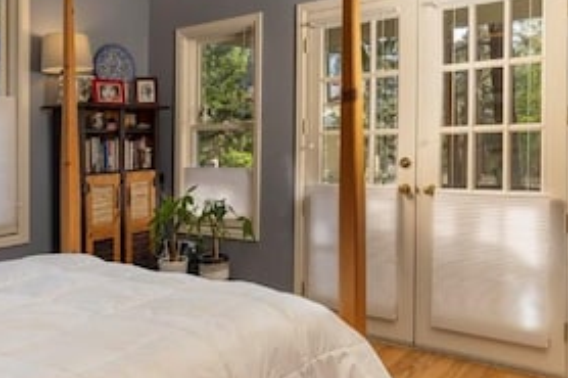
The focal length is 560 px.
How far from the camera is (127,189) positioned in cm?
384

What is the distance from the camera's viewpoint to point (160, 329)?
4.47ft

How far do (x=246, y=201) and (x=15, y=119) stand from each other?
1.58m

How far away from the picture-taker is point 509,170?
2.92m

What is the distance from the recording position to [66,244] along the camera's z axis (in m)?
2.79

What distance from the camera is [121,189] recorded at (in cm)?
380

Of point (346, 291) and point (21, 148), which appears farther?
point (21, 148)

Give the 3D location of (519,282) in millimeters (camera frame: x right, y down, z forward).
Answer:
(1192, 465, 2888)

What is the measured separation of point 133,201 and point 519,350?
2.54m

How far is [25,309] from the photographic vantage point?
158 centimetres

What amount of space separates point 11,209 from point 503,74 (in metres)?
2.98

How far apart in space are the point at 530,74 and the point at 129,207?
262cm

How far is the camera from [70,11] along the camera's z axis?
2.75 m

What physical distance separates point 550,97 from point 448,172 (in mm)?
649

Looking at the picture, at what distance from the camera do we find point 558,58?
8.91ft

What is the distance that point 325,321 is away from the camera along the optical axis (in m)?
1.61

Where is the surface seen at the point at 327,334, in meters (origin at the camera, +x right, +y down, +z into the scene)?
(0.12, 0.40, 1.59)

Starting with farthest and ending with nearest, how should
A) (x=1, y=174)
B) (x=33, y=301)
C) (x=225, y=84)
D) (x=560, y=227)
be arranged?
(x=225, y=84) → (x=1, y=174) → (x=560, y=227) → (x=33, y=301)

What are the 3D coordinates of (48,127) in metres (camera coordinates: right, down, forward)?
(-1.56, -0.41, 3.69)

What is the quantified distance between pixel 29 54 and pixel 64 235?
1.40 metres

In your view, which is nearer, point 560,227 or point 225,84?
point 560,227

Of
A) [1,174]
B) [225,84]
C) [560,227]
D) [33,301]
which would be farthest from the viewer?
[225,84]
